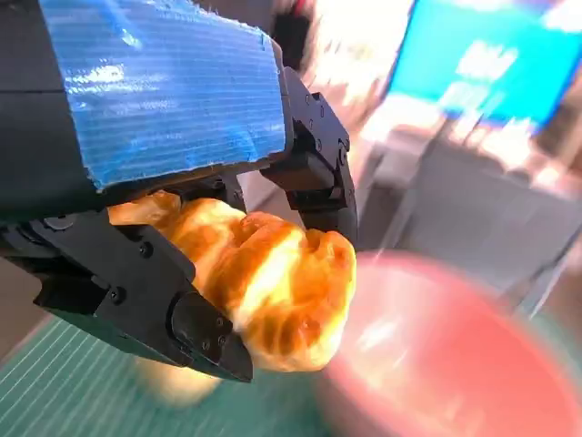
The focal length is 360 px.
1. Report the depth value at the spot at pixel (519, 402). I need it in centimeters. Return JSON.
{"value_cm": 27.6}
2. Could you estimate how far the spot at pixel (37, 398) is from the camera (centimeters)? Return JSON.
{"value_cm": 25.6}
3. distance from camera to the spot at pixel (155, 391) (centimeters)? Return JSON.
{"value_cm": 28.3}
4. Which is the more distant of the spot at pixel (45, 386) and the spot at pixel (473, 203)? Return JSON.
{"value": "spot at pixel (473, 203)"}
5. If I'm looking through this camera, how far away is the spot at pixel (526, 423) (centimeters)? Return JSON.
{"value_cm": 26.0}
